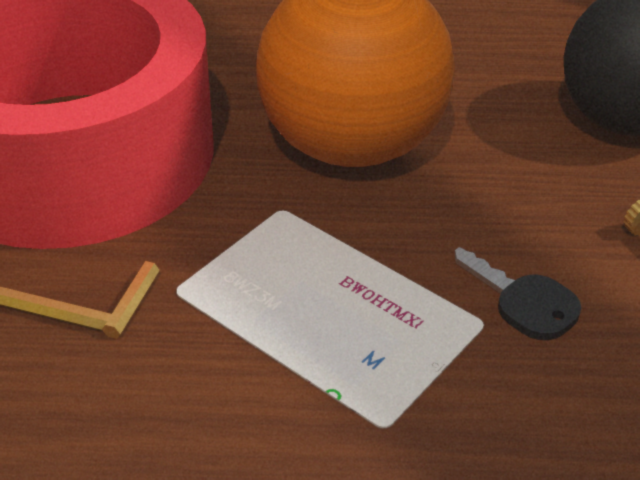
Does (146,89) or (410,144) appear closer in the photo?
(146,89)

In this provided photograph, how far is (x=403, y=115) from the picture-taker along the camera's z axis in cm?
33.6

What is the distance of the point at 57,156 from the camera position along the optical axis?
31.2cm

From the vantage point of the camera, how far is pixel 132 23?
0.37m

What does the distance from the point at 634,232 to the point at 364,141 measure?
0.324 feet

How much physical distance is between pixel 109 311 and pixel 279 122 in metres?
0.09

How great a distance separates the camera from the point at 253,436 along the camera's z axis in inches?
11.10

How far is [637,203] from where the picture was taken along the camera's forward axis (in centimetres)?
33.9

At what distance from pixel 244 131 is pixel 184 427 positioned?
0.466 feet

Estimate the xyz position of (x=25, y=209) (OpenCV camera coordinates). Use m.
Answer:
(-0.097, -0.010, 0.326)

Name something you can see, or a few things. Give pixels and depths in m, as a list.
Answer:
- key (527, 299): 0.319 m

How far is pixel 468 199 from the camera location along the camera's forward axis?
14.18 inches

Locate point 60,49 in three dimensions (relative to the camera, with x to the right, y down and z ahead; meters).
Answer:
(-0.102, -0.075, 0.390)

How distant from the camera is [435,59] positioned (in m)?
0.34

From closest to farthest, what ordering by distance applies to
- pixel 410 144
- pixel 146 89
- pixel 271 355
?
1. pixel 271 355
2. pixel 146 89
3. pixel 410 144

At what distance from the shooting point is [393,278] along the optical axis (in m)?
0.33

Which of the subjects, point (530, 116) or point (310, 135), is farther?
point (530, 116)

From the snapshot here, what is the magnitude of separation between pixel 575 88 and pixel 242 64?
0.458 ft
